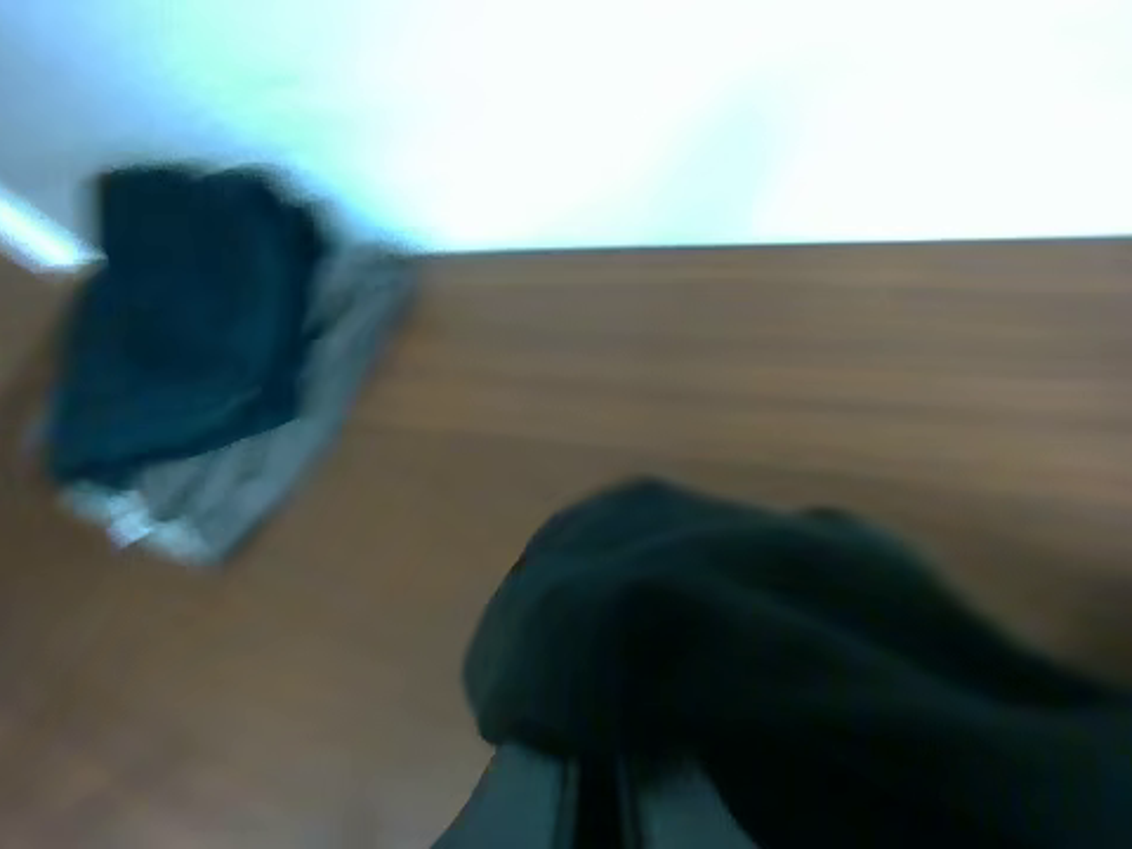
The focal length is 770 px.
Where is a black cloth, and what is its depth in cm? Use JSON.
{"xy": [185, 352], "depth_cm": 56.0}
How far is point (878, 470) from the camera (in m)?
0.381
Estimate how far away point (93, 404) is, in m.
0.587
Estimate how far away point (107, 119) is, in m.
0.584
